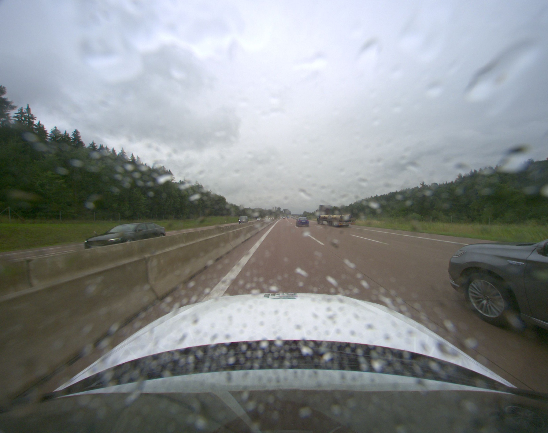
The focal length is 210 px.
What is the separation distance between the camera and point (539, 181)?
40651 millimetres

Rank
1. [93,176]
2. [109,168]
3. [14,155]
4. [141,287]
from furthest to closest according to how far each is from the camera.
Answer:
[109,168], [93,176], [14,155], [141,287]

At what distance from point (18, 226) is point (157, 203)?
36419 millimetres

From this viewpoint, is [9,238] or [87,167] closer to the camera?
[9,238]

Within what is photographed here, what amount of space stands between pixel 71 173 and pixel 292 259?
4822 centimetres

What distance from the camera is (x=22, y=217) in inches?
1099

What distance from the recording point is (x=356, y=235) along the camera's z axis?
53.1 feet

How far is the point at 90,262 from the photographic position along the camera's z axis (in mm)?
5071

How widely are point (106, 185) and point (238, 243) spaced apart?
1854 inches

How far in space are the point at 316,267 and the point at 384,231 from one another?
52.9 ft

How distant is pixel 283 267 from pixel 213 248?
2.84 metres

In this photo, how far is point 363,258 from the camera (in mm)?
7544

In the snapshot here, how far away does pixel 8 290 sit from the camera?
11.4 ft

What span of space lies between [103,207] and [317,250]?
4753 cm

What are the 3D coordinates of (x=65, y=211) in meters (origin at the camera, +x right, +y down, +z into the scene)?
(-32.87, -0.59, 31.69)

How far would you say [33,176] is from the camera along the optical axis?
2983 cm

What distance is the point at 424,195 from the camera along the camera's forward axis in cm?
6499

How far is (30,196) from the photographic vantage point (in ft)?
97.0

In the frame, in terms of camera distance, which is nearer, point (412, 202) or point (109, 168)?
point (109, 168)

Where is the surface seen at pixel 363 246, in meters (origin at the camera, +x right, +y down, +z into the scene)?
(4.24, 1.55, 10.20)

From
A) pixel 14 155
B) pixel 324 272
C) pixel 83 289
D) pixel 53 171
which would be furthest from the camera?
pixel 53 171

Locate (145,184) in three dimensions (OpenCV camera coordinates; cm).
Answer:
(-3513, -805, 5467)

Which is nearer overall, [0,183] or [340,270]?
[340,270]
